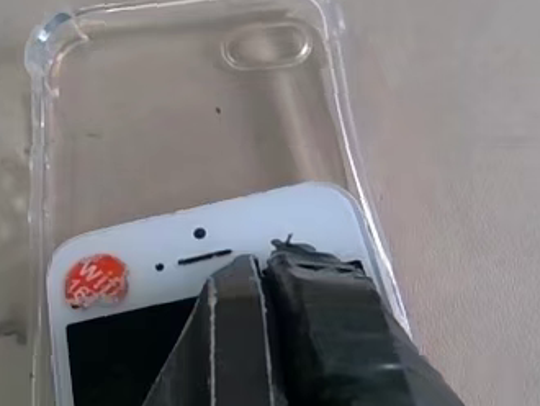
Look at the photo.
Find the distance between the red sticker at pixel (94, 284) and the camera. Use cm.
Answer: About 11.2 centimetres.
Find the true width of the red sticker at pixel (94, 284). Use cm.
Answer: About 1.1 centimetres.
